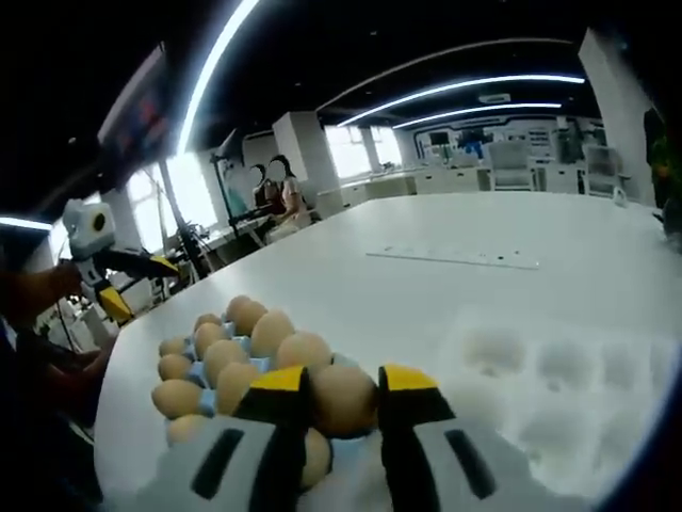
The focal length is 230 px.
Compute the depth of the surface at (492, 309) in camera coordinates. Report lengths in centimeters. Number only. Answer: 18.1
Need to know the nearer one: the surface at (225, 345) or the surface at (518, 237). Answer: surface at (225, 345)
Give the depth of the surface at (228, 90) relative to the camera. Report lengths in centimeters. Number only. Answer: 218.9
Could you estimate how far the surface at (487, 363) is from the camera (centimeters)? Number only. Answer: 13.2
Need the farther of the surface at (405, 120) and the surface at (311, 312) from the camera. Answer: surface at (405, 120)
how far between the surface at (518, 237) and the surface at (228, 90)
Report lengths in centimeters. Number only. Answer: 370.7
